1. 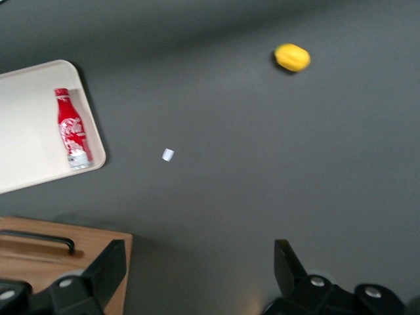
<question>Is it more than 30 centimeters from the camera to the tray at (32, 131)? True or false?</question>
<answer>true</answer>
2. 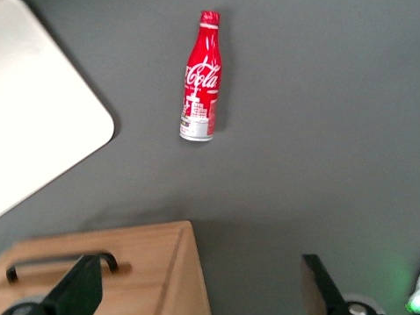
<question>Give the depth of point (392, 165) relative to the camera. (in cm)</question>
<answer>54.5</answer>
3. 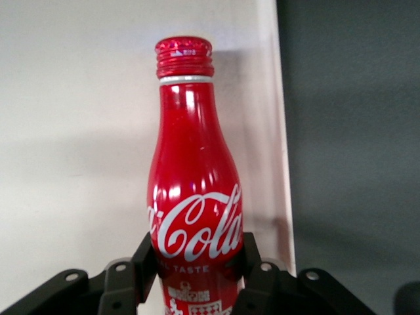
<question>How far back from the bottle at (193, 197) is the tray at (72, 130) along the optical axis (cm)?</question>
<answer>6.1</answer>
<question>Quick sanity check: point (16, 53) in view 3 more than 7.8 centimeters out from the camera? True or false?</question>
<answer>true</answer>
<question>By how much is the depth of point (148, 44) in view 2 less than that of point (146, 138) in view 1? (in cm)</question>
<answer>11.9</answer>
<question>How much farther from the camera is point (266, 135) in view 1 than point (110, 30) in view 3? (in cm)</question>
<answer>48.2</answer>
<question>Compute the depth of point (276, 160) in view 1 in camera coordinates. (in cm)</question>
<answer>65.0</answer>
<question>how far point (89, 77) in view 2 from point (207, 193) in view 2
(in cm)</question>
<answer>26.6</answer>
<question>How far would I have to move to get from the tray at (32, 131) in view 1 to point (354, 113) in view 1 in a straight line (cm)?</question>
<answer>80.1</answer>
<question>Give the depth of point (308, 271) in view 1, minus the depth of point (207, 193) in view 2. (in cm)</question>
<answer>12.6</answer>
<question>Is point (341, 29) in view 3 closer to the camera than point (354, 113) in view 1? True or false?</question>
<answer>true</answer>
